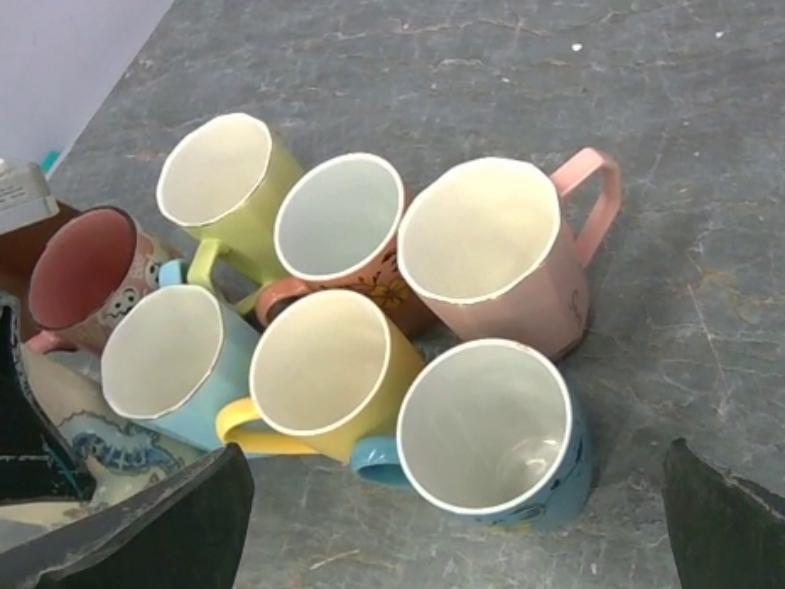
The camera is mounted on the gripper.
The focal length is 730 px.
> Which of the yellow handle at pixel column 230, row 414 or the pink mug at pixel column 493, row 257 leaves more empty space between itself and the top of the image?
The yellow handle.
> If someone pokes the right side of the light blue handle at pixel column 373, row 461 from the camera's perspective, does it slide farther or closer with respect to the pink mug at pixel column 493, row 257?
Farther.
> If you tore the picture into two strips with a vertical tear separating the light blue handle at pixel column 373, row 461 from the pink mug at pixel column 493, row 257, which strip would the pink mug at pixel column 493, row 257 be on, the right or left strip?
Right.
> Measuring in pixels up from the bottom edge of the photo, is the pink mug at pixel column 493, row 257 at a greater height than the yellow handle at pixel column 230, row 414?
Yes.
